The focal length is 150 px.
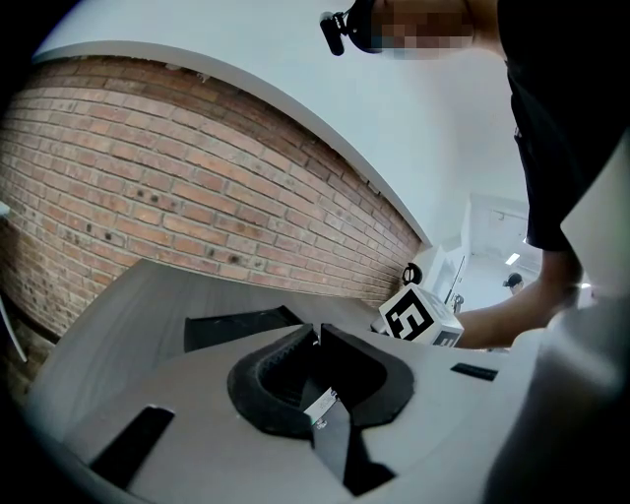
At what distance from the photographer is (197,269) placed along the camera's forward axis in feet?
1.521

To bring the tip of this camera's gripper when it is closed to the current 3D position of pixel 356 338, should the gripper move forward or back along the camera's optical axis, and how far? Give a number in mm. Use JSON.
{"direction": "back", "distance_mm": 26}

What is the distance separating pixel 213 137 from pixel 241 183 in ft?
0.644

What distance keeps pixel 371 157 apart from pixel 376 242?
549mm

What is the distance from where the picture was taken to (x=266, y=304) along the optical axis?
1.637 ft

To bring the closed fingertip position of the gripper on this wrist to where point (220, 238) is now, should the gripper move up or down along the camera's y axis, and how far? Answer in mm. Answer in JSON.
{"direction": "up", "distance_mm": 101}

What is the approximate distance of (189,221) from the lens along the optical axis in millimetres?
413

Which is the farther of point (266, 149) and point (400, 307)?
point (266, 149)

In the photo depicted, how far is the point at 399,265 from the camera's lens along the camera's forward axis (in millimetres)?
1225

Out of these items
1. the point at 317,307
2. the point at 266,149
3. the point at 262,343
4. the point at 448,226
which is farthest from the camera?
the point at 448,226

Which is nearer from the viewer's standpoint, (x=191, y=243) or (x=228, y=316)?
(x=228, y=316)

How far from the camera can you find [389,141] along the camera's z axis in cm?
59.0

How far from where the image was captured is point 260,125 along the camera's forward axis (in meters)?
0.432

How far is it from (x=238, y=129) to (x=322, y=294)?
0.854m

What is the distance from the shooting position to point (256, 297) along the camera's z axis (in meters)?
0.516

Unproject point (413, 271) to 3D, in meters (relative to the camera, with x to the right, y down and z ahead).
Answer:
(0.794, 0.158, 1.070)

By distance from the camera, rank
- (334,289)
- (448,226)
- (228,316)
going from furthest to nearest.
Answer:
1. (448,226)
2. (334,289)
3. (228,316)

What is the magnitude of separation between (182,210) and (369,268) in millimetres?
1046

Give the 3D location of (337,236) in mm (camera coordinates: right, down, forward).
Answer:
(112, -78, 763)

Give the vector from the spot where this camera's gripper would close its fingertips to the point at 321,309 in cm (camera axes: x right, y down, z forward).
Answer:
(1.8, 20.7, 53.0)

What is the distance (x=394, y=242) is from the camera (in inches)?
42.33

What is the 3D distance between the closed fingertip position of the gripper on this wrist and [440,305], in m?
0.151

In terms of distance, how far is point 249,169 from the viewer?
1.543 feet

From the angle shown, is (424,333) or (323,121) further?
(323,121)

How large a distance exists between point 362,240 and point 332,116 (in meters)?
0.656

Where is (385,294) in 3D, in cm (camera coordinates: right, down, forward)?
(62.4, 38.7, 123.3)

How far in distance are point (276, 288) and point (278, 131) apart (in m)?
0.661
